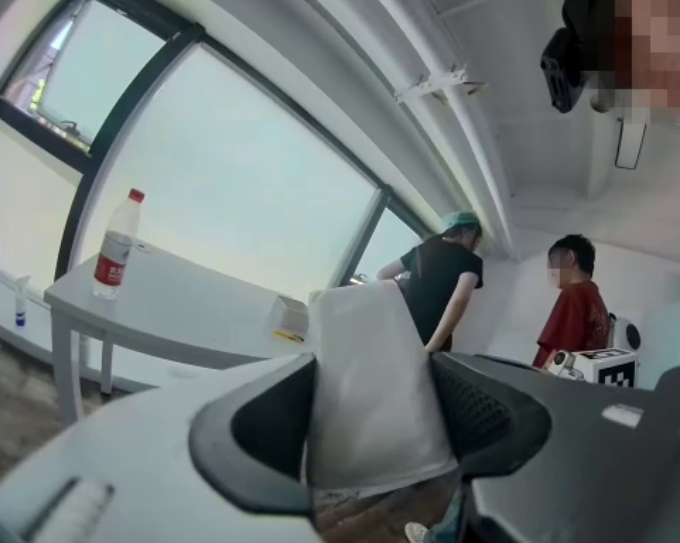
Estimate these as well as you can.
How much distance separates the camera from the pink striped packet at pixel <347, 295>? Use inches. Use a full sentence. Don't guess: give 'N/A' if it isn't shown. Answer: N/A
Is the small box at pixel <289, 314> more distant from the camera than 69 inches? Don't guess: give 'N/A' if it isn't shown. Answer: no
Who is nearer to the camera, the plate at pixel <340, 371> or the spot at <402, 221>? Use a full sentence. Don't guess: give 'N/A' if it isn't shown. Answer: N/A
